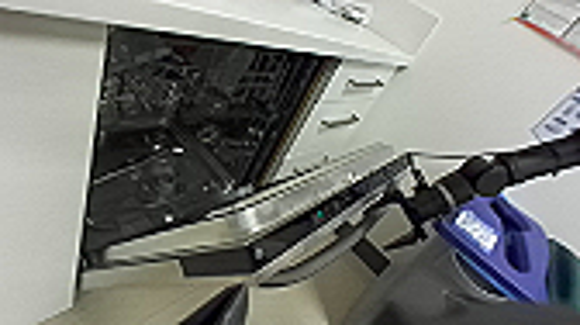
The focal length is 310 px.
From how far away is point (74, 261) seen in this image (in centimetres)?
70.2

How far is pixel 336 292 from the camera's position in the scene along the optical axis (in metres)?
1.345

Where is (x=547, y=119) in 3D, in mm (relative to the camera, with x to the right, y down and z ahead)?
(826, -139, 1005)

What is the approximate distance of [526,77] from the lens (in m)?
1.032

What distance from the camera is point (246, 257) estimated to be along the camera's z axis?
379 millimetres

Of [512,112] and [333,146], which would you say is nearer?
[512,112]

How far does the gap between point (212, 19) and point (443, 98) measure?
0.993 m

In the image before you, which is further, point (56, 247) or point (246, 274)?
point (56, 247)

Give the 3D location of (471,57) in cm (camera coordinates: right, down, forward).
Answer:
(64.2, -37.4, 110.9)

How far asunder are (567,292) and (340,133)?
82.8 cm

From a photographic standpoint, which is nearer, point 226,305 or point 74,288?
point 226,305

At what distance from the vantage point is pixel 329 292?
1.328 m

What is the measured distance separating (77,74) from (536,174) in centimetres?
78.9

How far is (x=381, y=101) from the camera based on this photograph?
1.315m

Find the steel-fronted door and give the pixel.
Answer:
(302,202)

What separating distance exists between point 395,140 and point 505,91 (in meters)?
0.411

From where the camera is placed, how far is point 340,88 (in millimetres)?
998

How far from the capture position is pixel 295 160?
115.3cm
